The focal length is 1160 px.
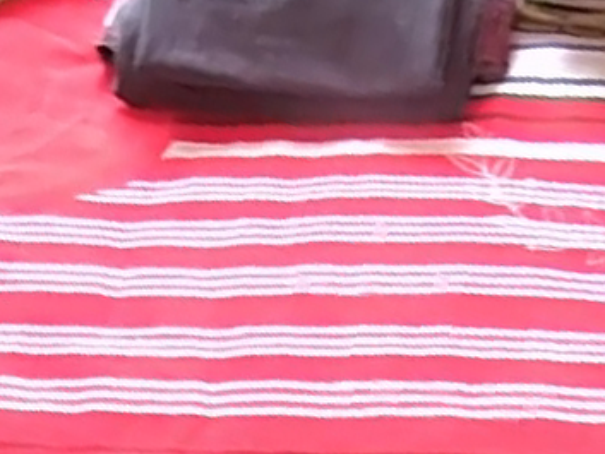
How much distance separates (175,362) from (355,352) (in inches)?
3.94

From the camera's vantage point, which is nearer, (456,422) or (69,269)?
(456,422)

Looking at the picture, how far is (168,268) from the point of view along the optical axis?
690mm

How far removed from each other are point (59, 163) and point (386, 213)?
0.227 meters

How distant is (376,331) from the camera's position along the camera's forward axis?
638 mm

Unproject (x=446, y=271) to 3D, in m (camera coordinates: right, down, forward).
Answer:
(0.082, 0.026, 0.661)

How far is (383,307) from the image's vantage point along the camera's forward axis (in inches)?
25.51

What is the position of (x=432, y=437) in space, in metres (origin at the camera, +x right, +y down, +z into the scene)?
(0.067, 0.108, 0.590)

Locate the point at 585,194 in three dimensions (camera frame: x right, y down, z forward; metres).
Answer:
(0.175, -0.020, 0.712)

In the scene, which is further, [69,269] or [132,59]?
[132,59]

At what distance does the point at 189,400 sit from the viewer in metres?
0.617

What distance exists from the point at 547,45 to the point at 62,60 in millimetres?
355

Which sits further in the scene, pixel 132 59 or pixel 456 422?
pixel 132 59

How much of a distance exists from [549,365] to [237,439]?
169 millimetres

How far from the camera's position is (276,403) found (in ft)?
1.997

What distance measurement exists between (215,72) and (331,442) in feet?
0.967

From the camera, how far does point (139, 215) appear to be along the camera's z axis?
2.386ft

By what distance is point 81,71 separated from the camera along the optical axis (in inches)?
33.55

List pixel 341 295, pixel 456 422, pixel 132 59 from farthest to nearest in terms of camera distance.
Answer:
pixel 132 59 > pixel 341 295 > pixel 456 422

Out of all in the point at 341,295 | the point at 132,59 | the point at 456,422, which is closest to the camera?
the point at 456,422

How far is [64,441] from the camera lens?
0.606m

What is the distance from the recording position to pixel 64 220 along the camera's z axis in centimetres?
72.5

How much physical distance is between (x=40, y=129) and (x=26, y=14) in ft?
0.457
